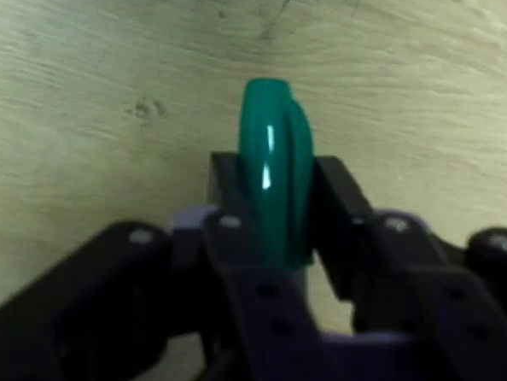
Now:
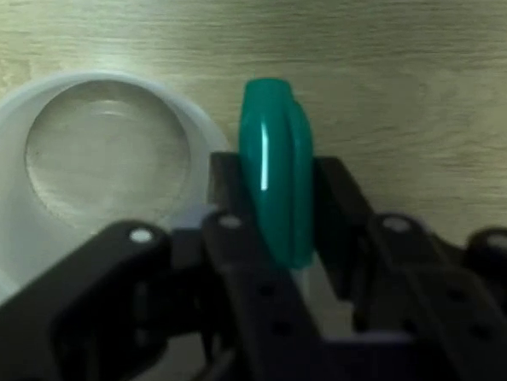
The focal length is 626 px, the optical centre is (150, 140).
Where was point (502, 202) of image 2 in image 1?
hidden
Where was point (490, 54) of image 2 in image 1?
[89, 124]
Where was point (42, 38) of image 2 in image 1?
out of view
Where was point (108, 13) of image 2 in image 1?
out of view
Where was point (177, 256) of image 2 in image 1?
on the gripper
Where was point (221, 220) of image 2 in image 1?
on the gripper
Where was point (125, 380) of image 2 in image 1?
on the gripper
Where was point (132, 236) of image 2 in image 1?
on the gripper
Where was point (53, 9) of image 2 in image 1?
out of view
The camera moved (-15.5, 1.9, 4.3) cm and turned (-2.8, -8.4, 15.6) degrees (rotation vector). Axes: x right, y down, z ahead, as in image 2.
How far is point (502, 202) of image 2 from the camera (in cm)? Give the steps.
Same point in image 1: hidden, so can't triangulate
Depth by eye ≈ 33.0 cm
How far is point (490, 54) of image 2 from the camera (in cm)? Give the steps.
Same point in image 1: (89, 124)
Lens distortion: small
Corrected for the turn = (89, 124) rotated by (2.8, 8.4, -15.6) degrees = (174, 98)
Parallax in x = 174 - 490 = -316 px
Pixels from centre = 174 - 150 = 24 px
Depth = (focal length · move right - pixels from centre · move ahead) / parallax = (626 · (-15.5) - 24 · 4.3) / (-316) = (-9703 - 103.2) / (-316) = -9806.2 / (-316) = 31.0 cm
